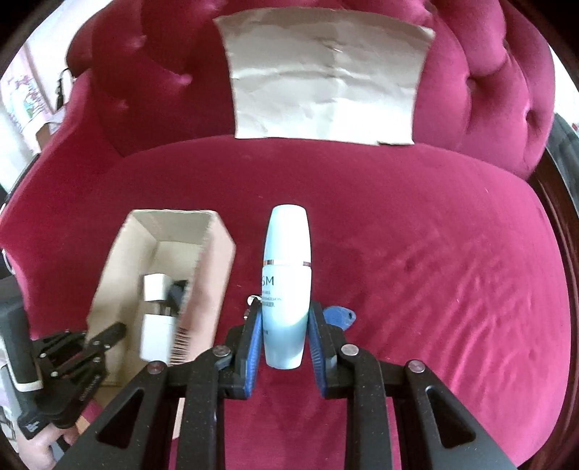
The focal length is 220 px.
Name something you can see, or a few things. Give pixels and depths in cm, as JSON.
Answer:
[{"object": "box", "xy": [213, 281], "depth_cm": 19.6}, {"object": "cushion", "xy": [434, 260], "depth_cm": 21.3}, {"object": "white bottle", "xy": [287, 313], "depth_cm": 10.4}]

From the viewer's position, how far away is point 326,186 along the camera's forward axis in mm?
277

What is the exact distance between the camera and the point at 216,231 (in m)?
0.192

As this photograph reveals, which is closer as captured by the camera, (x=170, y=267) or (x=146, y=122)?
(x=170, y=267)

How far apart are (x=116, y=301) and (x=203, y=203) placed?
0.571ft

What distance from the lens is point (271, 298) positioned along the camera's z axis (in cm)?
10.6

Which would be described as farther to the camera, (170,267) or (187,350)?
(170,267)

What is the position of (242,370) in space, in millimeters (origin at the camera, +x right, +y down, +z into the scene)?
(-15, 42, 70)

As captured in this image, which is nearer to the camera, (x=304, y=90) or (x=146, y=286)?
(x=146, y=286)

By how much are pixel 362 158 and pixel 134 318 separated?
14.82 inches

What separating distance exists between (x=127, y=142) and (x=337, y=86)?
1.660ft

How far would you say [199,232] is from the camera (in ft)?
0.735

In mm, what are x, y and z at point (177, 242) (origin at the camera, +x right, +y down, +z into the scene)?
(-137, -10, 257)

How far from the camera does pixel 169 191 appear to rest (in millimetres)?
313

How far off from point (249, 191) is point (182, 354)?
0.706 ft

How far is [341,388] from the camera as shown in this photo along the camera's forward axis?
0.064m

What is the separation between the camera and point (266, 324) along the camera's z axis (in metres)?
0.106

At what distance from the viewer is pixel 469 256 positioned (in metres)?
0.207
